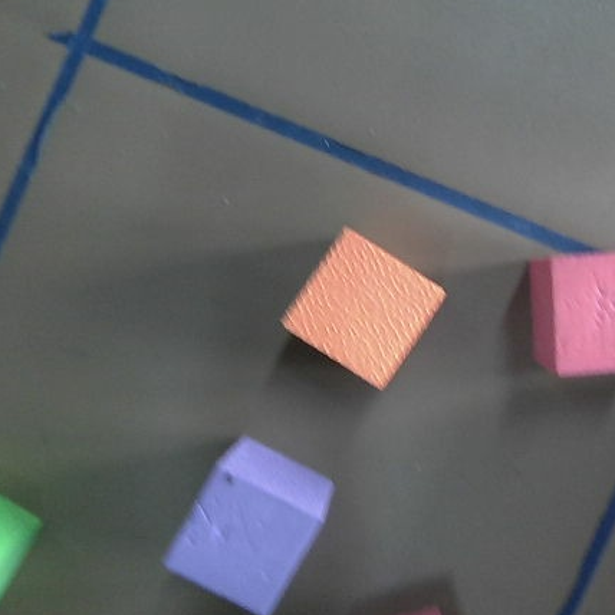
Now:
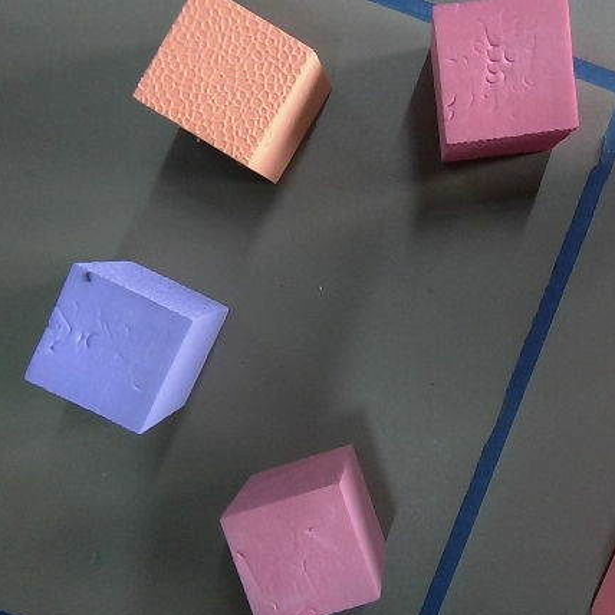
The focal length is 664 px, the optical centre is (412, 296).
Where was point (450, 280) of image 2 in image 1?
[535, 465]
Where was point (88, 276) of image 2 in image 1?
[229, 479]
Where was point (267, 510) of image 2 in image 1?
out of view
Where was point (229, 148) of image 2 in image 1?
[364, 372]
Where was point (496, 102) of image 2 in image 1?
[602, 342]
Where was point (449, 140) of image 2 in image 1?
[560, 371]
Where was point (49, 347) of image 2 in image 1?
[189, 539]
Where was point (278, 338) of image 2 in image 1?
[377, 510]
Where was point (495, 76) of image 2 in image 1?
[602, 320]
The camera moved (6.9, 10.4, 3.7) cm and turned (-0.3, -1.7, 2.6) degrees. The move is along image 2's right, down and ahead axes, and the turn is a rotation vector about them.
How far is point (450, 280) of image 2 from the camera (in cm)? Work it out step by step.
Match in image 1: (535, 465)
Lens distortion: small
Without the rotation = (535, 465) rotated by (0.3, 1.7, -2.6) degrees = (563, 456)
Parallax in y = 456 - 280 = 176 px
Pixels from centre = 456 - 296 = 160 px
Depth = (focal length * move down - pixels from centre * move ahead) / parallax = (664 * 10.4 - 160 * 3.7) / 176 = (6905.6 - 592) / 176 = 6313.6 / 176 = 35.9 cm
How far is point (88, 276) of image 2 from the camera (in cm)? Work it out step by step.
Match in image 1: (229, 479)
Lens distortion: small
Without the rotation = (229, 479) rotated by (0.3, 1.7, -2.6) degrees = (259, 482)
Parallax in y = 482 - 276 = 206 px
Pixels from centre = 482 - 296 = 186 px
Depth = (focal length * move down - pixels from centre * move ahead) / parallax = (664 * 10.4 - 186 * 3.7) / 206 = (6905.6 - 688.2) / 206 = 6217.4 / 206 = 30.2 cm
